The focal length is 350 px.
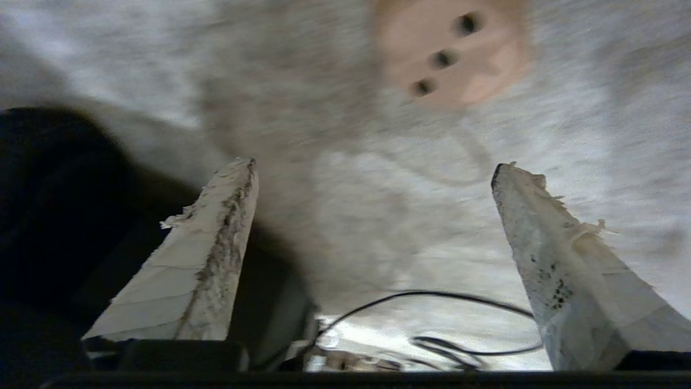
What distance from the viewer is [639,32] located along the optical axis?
14.1 centimetres

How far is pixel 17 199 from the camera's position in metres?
0.27

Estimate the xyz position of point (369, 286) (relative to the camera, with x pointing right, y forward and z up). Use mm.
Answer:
(31, 479, -126)

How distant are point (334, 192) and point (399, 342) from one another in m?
0.52

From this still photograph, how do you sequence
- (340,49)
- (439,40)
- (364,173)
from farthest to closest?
(364,173), (340,49), (439,40)

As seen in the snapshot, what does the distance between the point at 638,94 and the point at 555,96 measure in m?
0.04

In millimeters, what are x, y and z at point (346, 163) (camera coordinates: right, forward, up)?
(0, 266, 25)

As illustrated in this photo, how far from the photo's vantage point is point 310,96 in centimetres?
21.9

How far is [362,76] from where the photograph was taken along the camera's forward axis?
0.20m

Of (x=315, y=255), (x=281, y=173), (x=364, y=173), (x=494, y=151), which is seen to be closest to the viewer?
(x=494, y=151)

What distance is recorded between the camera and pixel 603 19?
0.461ft

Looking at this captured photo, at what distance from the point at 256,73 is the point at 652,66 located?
0.20 m

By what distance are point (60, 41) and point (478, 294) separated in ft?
1.47

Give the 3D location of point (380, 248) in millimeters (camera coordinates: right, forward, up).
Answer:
(36, 372, -57)

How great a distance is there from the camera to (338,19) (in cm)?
17.2

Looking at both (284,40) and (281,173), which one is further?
(281,173)

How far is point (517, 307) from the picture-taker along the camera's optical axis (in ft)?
1.33

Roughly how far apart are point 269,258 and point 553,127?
14.02 inches

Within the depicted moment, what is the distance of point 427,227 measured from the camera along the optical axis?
31.1cm

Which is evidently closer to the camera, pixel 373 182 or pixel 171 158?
pixel 373 182

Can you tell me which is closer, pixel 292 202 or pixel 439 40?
pixel 439 40

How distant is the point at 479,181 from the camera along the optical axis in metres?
0.24

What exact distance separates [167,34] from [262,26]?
0.07 meters
